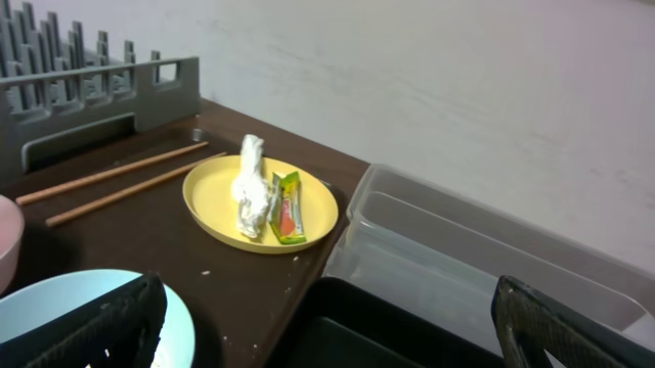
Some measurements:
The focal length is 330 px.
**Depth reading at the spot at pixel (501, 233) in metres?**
0.417

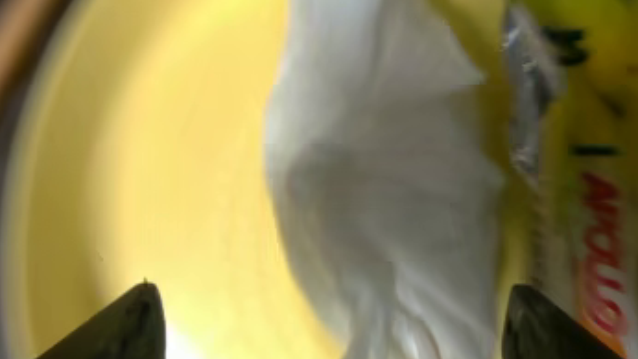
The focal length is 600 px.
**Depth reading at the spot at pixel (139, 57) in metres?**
0.138

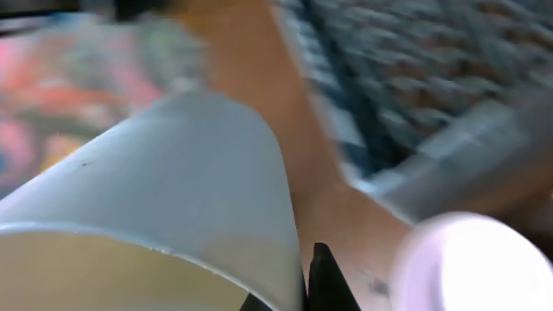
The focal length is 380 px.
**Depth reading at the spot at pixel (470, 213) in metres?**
0.345

